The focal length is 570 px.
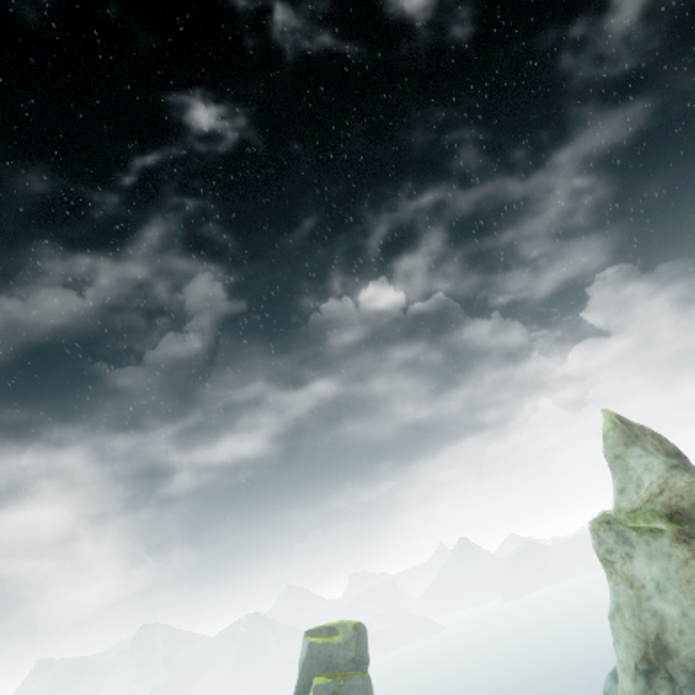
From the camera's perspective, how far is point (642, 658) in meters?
32.7

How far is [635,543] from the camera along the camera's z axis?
34.9 m

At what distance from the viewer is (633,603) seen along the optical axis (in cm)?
3390

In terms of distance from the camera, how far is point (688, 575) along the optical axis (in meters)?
32.3

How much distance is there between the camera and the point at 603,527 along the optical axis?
36.6 meters

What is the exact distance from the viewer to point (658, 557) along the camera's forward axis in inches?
1326

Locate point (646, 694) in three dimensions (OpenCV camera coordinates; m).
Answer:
(17.41, 20.09, 32.35)

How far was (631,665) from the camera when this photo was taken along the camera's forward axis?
33.2 metres

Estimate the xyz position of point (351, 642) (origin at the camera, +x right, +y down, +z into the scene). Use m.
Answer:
(0.93, 30.47, 60.80)

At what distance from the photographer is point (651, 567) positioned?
111ft

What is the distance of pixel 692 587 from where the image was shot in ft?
105
